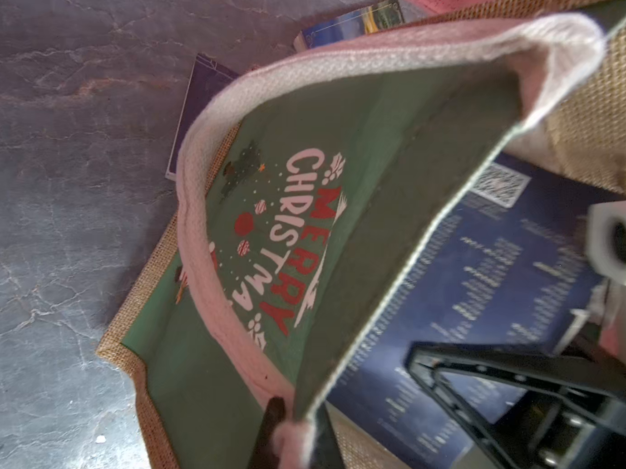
Question: What's the range from the camera to the surface at <495, 137>?
Answer: Approximately 6.7 centimetres.

Question: Looking at this photo, what's the depth of the surface at <473, 368>?
Answer: The depth is 14.4 centimetres.

Question: From where this photo was taken, how far away is the surface at <519, 290>?
Answer: Its depth is about 14.8 centimetres.

Question: Camera-wise, the surface at <197, 18> or the surface at <571, 260>, which is closer?
Answer: It looks like the surface at <571, 260> is nearer.

Question: How far does the camera sit from the surface at <34, 91>?
Answer: Close to 23.9 centimetres.

Question: Quick one: depth of the surface at <344, 28>?
Answer: About 41.6 centimetres.

